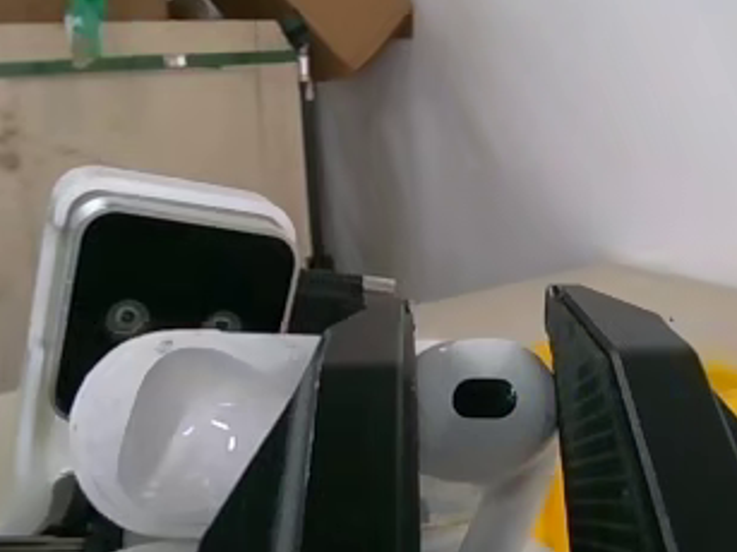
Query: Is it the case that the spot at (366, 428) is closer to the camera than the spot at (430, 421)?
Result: yep
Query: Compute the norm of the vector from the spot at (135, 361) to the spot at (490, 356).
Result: That's roughly 6.1 centimetres.
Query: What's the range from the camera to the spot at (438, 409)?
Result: Approximately 9.0 centimetres.
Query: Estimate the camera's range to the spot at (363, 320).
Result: I'd say 8.7 centimetres.
